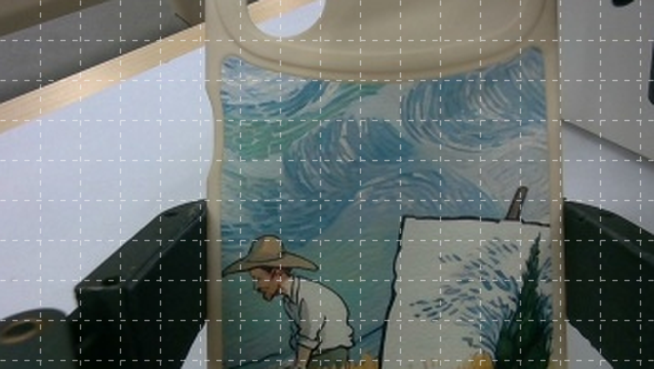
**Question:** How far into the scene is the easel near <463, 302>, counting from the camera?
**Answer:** It's 77 millimetres away.

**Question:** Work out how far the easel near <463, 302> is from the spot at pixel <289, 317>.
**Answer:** Straight line: 34 millimetres.

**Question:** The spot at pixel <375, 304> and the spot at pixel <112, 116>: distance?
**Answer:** About 330 millimetres apart.

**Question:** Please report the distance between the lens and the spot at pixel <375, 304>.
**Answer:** Around 78 millimetres.

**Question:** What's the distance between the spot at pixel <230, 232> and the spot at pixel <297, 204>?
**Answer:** Best guess: 15 millimetres.

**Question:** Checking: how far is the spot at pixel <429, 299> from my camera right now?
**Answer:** The depth is 78 millimetres.

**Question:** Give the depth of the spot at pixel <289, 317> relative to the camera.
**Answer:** I'd say 78 millimetres.

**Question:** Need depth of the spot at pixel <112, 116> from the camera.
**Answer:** Somewhere near 340 millimetres.

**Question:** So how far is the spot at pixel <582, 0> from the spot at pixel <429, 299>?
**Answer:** About 217 millimetres apart.

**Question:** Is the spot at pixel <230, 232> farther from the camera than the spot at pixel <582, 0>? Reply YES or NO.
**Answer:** NO

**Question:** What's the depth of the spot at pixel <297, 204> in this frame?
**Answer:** Roughly 79 millimetres from the viewpoint.

